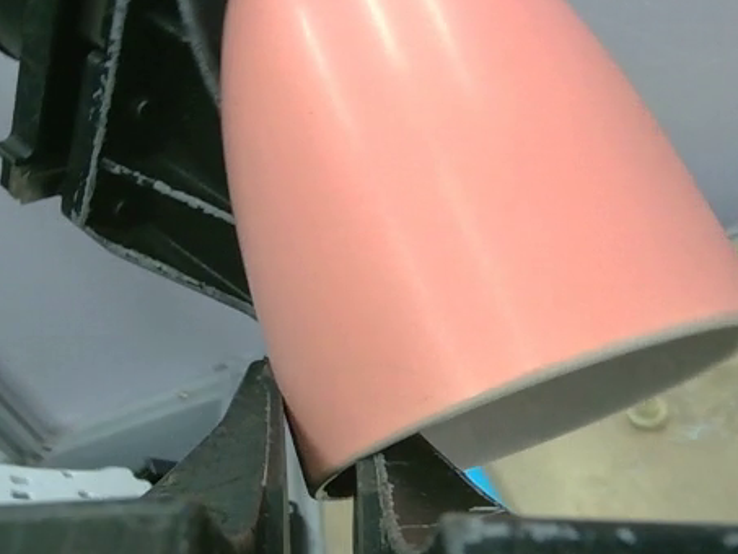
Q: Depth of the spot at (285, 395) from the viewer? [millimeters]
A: roughly 111 millimeters
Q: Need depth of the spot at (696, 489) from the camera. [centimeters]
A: roughly 42.1 centimeters
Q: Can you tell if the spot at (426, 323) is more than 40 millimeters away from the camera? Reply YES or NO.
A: YES
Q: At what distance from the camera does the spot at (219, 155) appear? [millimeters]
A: roughly 177 millimeters
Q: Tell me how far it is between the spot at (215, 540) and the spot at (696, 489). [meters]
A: roughly 0.449 meters
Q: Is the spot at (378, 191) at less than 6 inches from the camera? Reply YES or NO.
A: YES
